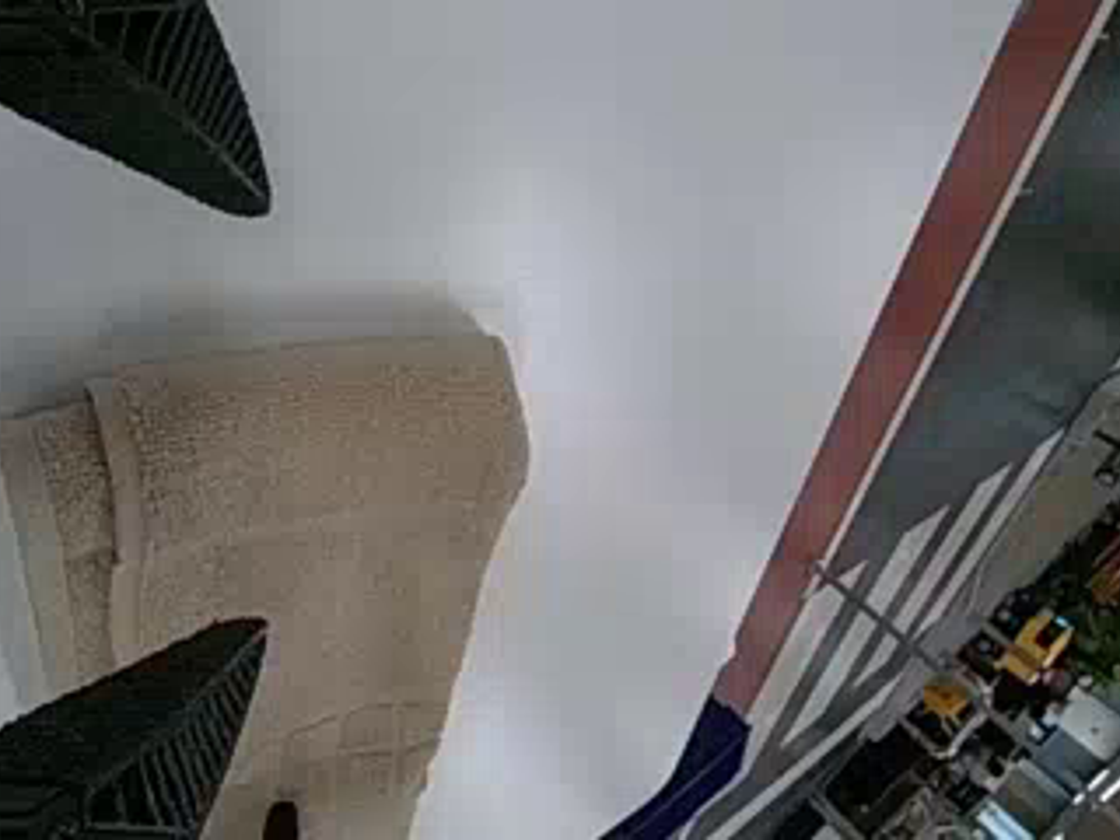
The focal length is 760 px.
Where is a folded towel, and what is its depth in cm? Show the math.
Pixel: (337, 456)
Endpoints: (30, 617), (480, 580)
Span in the image = sqrt((480 - 30)**2 + (617 - 580)**2) = 452 px
Physical span ~ 17.2 cm
Distance = focal length * physical span / span in the image = 760 * 17.2 / 452 = 28.9 cm
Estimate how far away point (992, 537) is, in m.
5.89
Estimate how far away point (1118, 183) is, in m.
3.32
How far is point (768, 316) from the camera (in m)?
0.44
